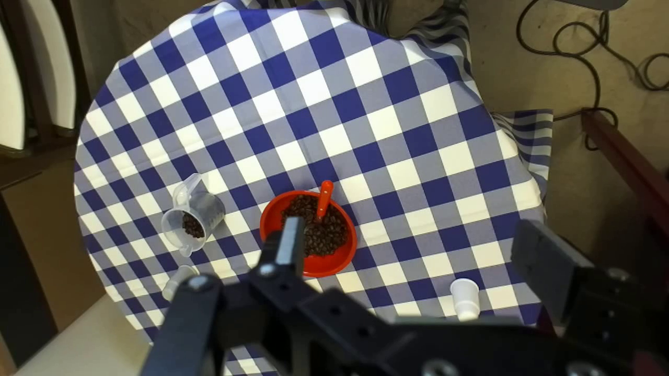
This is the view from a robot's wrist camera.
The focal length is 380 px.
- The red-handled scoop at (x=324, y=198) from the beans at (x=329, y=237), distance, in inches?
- Best guess: 4.4 in.
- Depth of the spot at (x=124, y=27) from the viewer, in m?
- 1.453 m, roughly.
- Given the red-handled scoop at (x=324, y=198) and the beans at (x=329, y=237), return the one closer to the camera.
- The nearer one is the red-handled scoop.
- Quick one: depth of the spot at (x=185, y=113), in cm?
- Looks like 64.6 cm.
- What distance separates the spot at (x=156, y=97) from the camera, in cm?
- Depth: 64.6 cm.
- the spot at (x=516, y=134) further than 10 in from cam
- yes
